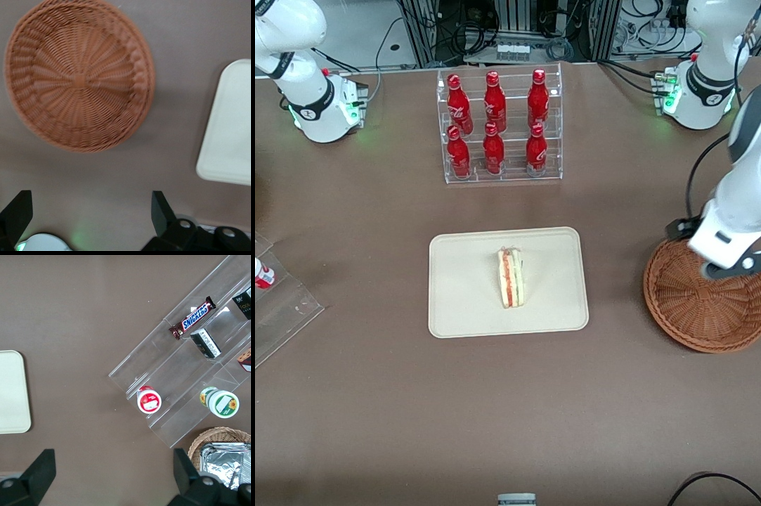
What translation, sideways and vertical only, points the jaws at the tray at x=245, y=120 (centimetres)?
Right 29.9 centimeters, up 2.6 centimeters.
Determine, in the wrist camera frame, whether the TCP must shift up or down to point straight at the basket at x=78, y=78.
Up.
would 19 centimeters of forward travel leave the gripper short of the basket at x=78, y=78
Yes.
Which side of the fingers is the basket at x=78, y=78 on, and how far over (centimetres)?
Left 5.0 centimeters.
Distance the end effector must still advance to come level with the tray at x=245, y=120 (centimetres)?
26.1 centimeters.
